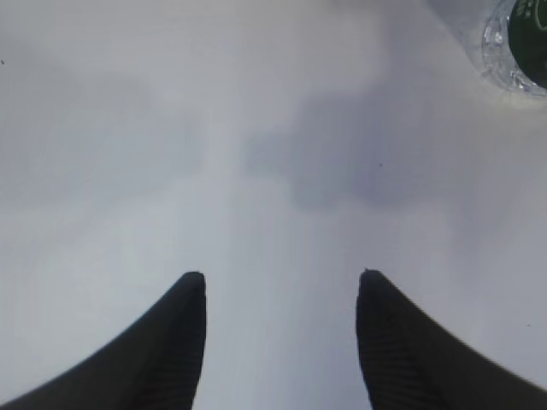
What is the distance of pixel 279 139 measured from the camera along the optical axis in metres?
0.235

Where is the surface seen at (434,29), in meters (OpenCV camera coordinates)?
(0.092, -0.092, 0.242)

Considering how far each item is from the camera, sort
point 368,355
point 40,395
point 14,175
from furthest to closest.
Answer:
1. point 14,175
2. point 368,355
3. point 40,395

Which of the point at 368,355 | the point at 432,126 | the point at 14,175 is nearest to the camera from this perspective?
the point at 368,355

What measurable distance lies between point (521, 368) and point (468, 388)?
237 mm

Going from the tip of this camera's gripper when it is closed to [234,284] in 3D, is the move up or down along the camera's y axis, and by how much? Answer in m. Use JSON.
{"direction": "down", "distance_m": 0.020}

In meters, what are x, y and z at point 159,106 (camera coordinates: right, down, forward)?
(-0.062, -0.046, 0.227)

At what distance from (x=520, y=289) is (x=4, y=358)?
0.294 meters

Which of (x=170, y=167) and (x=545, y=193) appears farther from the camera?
(x=545, y=193)

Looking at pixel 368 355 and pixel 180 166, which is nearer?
pixel 368 355

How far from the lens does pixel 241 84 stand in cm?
23.2

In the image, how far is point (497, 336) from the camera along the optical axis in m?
0.255

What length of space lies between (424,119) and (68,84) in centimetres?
19.6

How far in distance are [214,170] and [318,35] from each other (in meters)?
0.095

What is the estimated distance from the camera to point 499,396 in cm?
6.4

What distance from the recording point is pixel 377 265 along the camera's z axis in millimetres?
245

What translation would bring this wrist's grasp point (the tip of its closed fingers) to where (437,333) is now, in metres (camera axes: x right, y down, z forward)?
(0.031, -0.003, -0.035)

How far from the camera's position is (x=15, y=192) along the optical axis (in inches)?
8.72

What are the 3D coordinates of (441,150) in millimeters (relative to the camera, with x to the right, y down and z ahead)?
(97, -24, 246)

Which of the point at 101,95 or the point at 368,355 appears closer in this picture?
the point at 368,355

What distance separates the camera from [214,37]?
0.750 ft

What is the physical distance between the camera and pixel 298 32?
0.766ft

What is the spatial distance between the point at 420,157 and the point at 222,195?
0.116 m

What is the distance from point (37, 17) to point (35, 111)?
0.158 feet

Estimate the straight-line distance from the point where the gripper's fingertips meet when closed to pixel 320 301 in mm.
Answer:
128

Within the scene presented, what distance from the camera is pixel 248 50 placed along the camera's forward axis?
0.231m

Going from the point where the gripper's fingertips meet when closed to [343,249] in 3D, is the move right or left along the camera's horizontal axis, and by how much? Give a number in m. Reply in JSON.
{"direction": "right", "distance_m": 0.038}
